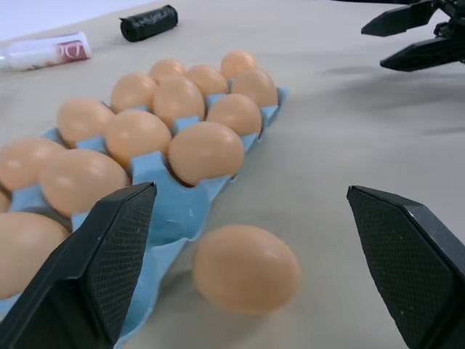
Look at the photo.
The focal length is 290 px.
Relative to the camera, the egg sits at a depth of 12cm.
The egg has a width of 5cm.
